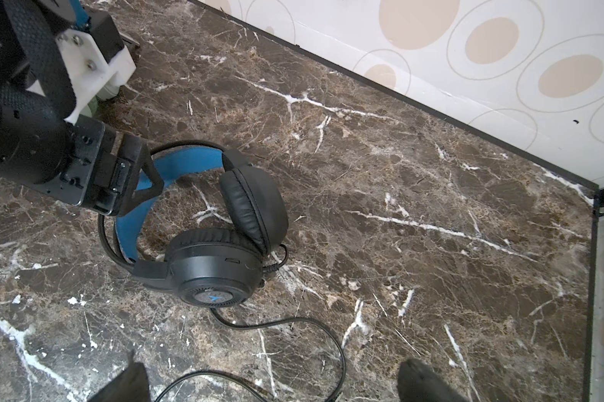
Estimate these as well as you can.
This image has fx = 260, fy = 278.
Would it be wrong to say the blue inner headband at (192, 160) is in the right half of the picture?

yes

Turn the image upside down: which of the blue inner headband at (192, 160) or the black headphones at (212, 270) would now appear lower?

the blue inner headband

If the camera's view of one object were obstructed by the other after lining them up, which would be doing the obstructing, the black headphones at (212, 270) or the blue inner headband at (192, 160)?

the black headphones

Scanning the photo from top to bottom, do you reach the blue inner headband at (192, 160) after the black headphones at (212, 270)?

no

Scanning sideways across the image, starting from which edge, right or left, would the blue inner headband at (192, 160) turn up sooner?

left

